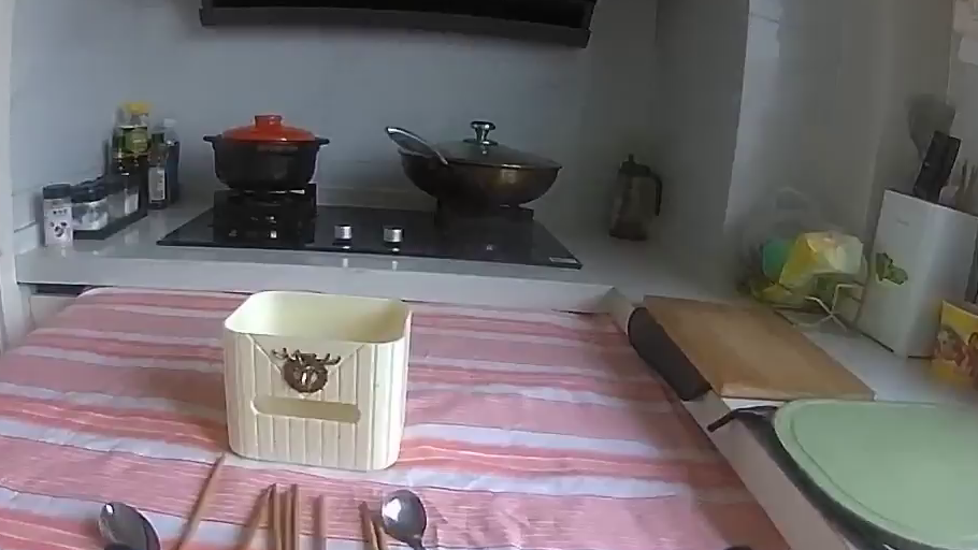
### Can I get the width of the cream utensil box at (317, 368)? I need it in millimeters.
158 millimeters

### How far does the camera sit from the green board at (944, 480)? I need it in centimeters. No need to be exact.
46 centimeters

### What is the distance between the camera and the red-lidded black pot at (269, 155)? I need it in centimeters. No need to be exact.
117 centimeters

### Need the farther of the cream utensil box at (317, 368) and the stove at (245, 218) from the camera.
the stove

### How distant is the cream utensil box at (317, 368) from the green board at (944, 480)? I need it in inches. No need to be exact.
23 inches

